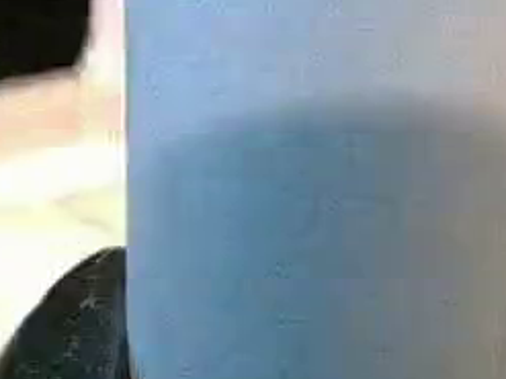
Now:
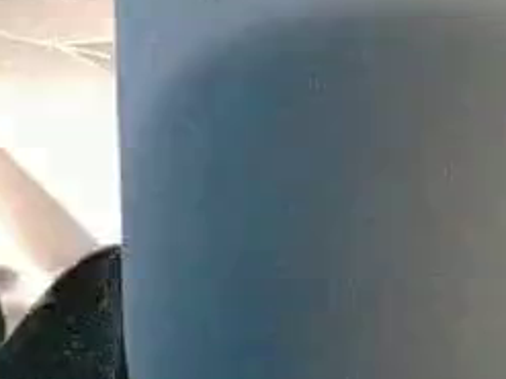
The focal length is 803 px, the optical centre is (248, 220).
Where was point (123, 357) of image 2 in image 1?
on the gripper
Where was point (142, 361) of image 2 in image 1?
on the gripper
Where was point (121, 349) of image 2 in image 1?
on the gripper
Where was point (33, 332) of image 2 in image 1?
on the gripper
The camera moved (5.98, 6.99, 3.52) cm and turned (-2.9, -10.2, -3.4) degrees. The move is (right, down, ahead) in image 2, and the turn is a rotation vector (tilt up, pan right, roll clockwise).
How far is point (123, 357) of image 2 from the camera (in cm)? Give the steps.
Match in image 1: it moves with the camera, so can't triangulate
Estimated depth ~ 7.0 cm
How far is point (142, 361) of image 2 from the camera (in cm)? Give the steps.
Match in image 1: it moves with the camera, so can't triangulate
Estimated depth ~ 6.6 cm
